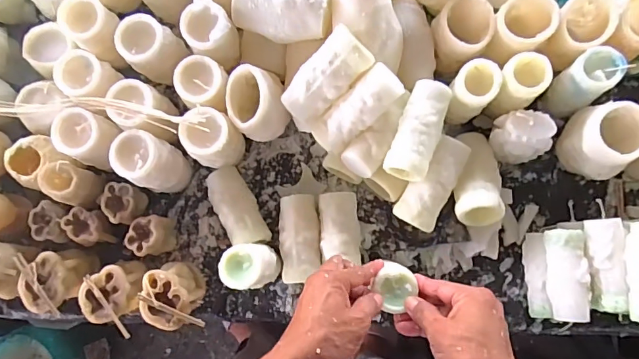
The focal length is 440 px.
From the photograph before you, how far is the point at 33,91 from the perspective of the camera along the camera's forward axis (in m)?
0.59

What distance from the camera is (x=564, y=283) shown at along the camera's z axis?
0.51m

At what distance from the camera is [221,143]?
20.56 inches

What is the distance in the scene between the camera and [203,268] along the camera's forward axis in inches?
23.60

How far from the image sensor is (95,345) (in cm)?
112.1

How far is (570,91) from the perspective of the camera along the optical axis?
522 millimetres

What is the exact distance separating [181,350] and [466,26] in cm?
111.3

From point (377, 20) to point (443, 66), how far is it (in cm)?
11.4

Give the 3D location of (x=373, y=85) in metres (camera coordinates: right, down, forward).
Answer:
(0.061, -0.107, 0.504)

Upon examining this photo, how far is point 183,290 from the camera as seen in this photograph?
1.735 feet

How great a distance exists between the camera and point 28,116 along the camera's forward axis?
0.57 metres

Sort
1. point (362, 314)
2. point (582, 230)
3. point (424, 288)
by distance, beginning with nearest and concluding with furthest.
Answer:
point (362, 314), point (424, 288), point (582, 230)

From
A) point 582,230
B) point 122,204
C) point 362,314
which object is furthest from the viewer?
point 122,204

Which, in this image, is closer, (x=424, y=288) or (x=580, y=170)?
(x=424, y=288)

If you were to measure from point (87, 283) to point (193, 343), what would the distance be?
2.601 feet

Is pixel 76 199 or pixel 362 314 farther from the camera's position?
pixel 76 199

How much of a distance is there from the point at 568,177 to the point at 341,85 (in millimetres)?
321

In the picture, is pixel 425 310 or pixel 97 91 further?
pixel 97 91

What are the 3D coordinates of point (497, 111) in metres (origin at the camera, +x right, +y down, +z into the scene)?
(0.216, -0.082, 0.544)

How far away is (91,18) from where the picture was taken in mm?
549

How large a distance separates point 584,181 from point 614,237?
10.2 centimetres

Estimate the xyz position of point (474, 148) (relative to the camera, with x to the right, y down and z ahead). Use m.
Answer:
(0.190, -0.038, 0.552)

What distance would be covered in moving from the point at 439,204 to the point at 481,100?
129 millimetres
